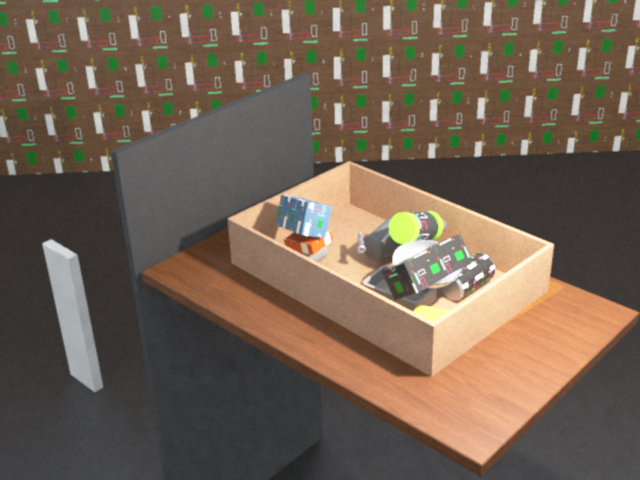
Looking at the can at (470, 277) and the point at (191, 396), the camera sits closer to the can at (470, 277).
The point at (543, 243) is at a depth of 1.92 m.
distance from the can at (470, 277) to the box at (303, 216) is roughly 0.38 m
The depth of the point at (349, 227) exceeds that of the bottle at (416, 226) by 0.29 m.
